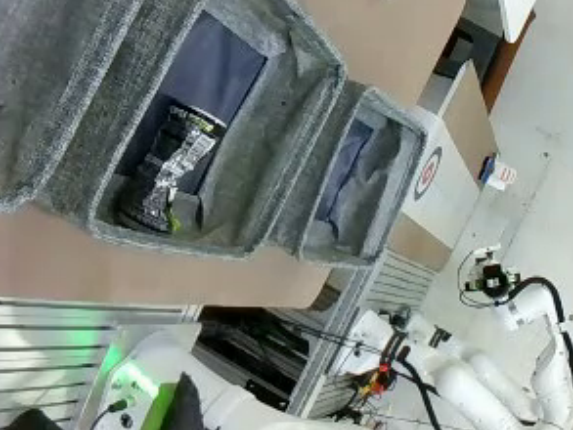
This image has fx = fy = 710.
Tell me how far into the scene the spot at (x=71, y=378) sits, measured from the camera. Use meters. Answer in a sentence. Relative to the camera, the spot at (x=71, y=378) sits at a depth of 0.92 meters.
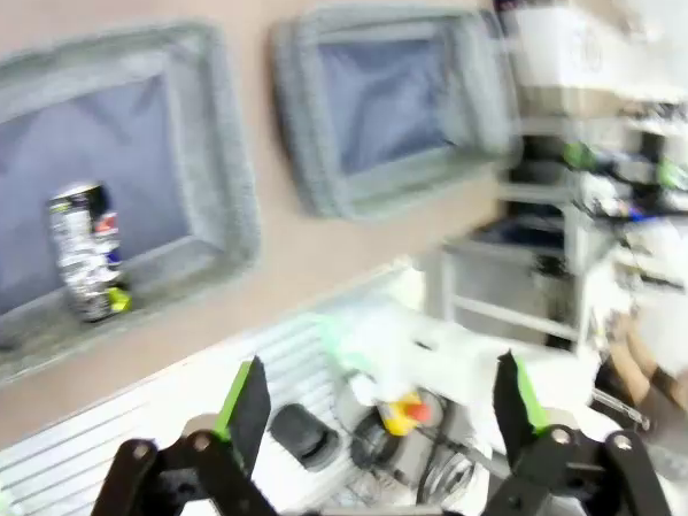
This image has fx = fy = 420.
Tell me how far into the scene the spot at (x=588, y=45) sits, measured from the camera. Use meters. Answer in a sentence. Relative to the camera, the spot at (x=588, y=45) sits at a depth of 1.25 meters.
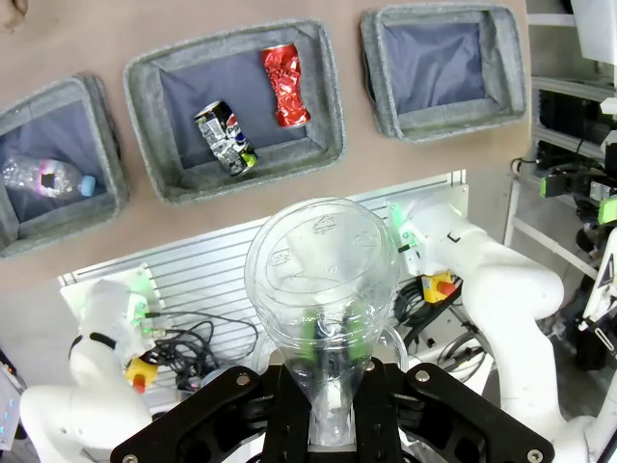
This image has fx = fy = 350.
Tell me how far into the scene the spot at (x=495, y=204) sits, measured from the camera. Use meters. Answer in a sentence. Relative to the camera, the spot at (x=495, y=204) sits at a depth of 1.92 meters.
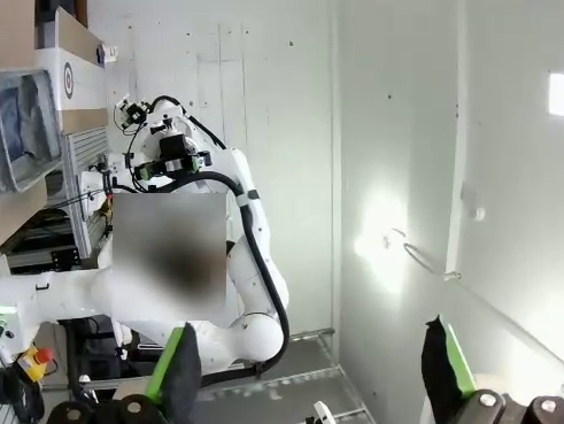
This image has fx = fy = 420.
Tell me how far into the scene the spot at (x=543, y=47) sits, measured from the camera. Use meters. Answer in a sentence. Relative to the camera, the spot at (x=543, y=47) sits at a depth of 1.60 meters.
